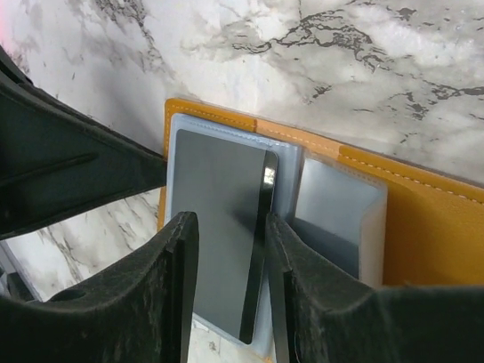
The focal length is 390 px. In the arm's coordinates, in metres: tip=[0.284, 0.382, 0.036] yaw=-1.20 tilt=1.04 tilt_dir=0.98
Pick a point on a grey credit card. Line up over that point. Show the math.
Grey credit card: at (224, 170)
Where the gripper would land: (246, 217)
Offset right in the picture ~ -0.011 m
Offset up in the picture ~ 0.019 m
Picture right, in the arm's axes = (cos(yaw), sin(yaw)) = (cos(-1.20), sin(-1.20)) = (0.362, -0.932)
Picture up, in the arm's axes = (-sin(yaw), cos(yaw)) = (0.932, 0.362)
Move = offset right * picture right + offset up * picture up = -0.011 * (0.362, -0.932) + 0.019 * (0.932, 0.362) = (0.014, 0.017) m
Target = tip + move = (0.284, 0.382) + (0.014, 0.017) = (0.298, 0.399) m
Distance to move = sqrt(0.014**2 + 0.017**2) = 0.022 m
Lined up already (within 0.02 m)? 0.022 >= 0.02, so no
